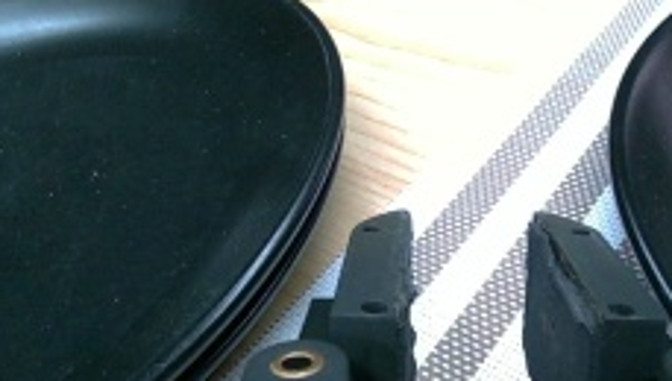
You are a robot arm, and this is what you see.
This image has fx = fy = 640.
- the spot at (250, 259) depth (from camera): 4.7 inches
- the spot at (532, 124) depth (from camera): 7.4 inches
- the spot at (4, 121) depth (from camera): 8.6 inches
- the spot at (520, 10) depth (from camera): 9.4 inches
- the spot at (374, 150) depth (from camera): 7.7 inches
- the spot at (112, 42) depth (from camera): 9.3 inches
